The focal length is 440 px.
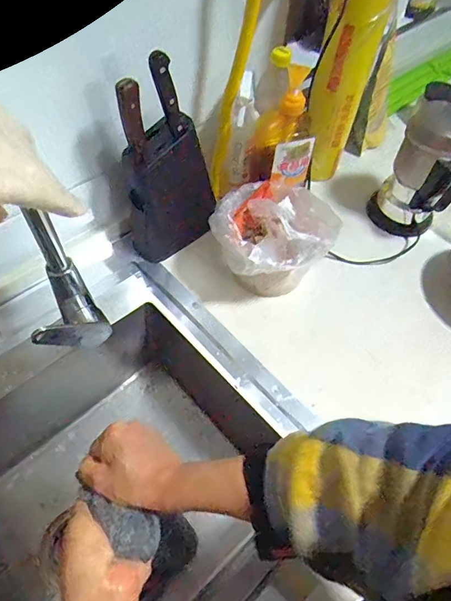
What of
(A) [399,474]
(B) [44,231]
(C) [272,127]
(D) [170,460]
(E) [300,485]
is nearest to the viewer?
(A) [399,474]

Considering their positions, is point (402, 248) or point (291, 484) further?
point (402, 248)

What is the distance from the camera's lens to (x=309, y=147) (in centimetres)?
67.9

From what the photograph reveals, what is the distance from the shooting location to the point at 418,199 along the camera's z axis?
0.762m

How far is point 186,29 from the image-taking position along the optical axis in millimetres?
599

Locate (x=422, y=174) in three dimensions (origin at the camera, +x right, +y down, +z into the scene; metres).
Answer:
(0.326, -0.208, 0.719)

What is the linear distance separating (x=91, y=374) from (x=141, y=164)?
37.9 cm

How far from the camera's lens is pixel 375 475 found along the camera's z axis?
0.303m

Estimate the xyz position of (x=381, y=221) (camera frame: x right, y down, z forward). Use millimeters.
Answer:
(299, -152, 834)

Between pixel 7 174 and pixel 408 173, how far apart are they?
65.0cm

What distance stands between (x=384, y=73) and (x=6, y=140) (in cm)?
76.6

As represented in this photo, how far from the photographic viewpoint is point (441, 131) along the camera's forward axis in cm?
67.0

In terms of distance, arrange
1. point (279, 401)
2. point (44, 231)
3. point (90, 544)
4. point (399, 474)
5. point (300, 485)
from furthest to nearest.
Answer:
point (279, 401)
point (44, 231)
point (90, 544)
point (300, 485)
point (399, 474)

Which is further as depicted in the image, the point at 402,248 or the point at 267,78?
the point at 402,248

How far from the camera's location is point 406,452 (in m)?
0.301

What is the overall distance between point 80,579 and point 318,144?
2.463 feet

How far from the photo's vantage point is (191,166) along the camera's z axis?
0.623 meters

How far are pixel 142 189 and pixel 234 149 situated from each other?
0.564 feet

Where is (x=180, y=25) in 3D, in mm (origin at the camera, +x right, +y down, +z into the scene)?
(-61, -371, 590)

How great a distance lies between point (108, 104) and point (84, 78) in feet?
0.134

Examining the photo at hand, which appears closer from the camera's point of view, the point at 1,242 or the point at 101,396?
the point at 1,242

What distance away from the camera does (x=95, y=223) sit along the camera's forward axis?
0.715 m

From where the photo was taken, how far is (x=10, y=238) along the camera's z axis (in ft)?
2.021
